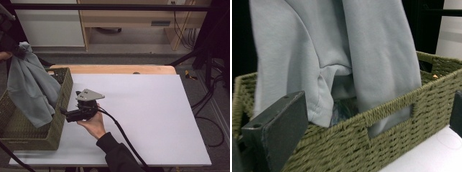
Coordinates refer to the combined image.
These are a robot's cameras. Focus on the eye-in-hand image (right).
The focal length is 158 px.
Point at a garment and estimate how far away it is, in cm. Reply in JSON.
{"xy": [375, 54], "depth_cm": 19.2}
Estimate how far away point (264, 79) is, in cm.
15.1
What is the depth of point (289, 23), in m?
0.151
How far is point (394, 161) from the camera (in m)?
0.258
